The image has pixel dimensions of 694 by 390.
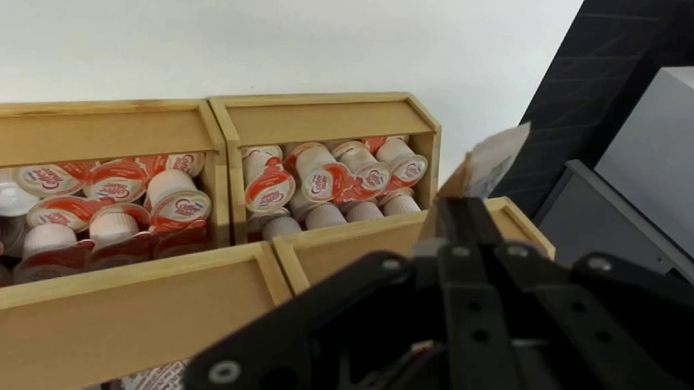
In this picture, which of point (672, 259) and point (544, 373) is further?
point (672, 259)

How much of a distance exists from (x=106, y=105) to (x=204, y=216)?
0.286 feet

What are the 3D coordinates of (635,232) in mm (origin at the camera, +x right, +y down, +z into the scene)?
(1272, 165, 2131)

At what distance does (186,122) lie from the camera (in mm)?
313

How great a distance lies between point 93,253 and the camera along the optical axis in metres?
0.29

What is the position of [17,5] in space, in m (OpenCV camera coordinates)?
(-0.163, -0.095, 0.251)

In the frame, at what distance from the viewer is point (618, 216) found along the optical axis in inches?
86.16

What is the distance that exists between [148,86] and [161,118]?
0.02 meters

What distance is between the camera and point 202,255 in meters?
0.23

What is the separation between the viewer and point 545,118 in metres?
2.06

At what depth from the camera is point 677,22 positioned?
6.459ft

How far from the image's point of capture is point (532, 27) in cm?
41.2

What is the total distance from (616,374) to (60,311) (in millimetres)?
202

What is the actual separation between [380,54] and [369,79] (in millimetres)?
21

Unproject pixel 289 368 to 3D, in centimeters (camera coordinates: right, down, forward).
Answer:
(-1.0, 3.1, 9.1)

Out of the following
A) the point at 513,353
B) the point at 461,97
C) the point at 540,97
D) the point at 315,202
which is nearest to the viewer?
the point at 513,353

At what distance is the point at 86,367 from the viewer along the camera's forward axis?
18.8 cm

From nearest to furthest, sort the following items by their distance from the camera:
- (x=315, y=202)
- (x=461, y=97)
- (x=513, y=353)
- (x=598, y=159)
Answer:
(x=513, y=353) → (x=315, y=202) → (x=461, y=97) → (x=598, y=159)

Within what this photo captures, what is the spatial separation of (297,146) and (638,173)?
2296 mm

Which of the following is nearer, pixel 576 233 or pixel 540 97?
pixel 540 97

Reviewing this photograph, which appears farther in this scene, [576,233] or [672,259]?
[576,233]

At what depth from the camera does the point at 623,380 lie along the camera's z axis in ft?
0.24

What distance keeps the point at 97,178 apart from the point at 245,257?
0.12 meters
